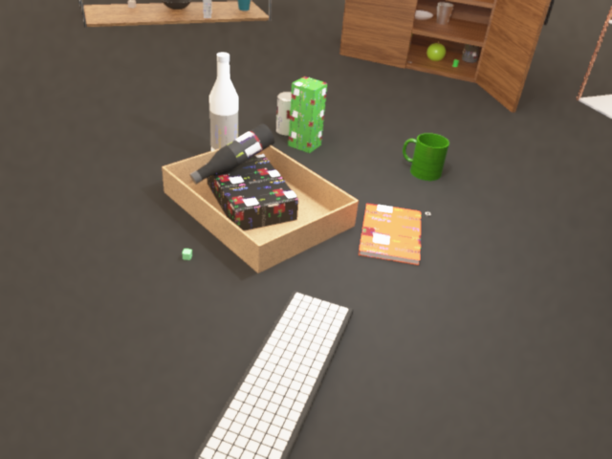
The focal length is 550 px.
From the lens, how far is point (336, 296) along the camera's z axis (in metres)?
1.160

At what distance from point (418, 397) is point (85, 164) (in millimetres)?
1079

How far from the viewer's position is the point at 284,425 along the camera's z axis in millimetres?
884

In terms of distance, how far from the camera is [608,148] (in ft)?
6.023

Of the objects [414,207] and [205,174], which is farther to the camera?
[414,207]

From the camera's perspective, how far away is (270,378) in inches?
37.81

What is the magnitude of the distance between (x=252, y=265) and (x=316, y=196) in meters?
0.318

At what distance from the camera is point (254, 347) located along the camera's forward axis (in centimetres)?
103.2

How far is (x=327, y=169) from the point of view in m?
1.589

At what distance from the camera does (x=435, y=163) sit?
1.547 metres

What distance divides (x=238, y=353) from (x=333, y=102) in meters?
1.200

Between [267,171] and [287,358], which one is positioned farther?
[267,171]

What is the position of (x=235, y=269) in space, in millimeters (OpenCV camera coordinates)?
(-154, 87, 1208)

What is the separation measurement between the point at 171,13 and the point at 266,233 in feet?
5.939

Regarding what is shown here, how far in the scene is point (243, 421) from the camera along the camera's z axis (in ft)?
2.901

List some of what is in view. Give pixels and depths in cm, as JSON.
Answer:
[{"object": "keyboard", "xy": [279, 382], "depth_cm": 95.3}, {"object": "bottle", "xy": [223, 107], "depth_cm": 147.2}, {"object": "mug", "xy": [427, 156], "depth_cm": 153.5}]

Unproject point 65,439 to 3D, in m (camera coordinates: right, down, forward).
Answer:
(-0.372, 0.325, 0.855)

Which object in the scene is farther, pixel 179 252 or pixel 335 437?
pixel 179 252
